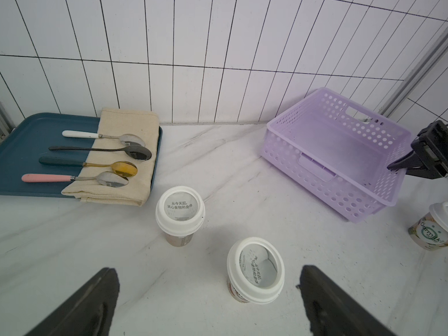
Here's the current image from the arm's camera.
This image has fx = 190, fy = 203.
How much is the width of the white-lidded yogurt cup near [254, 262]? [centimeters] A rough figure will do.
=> I'd put it at 7 cm.
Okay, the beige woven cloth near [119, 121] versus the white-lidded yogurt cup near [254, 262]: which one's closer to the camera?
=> It's the white-lidded yogurt cup.
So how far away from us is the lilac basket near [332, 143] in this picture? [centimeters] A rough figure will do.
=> 56 cm, roughly.
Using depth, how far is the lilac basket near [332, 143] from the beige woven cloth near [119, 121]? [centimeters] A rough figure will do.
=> Best guess: 58 cm.
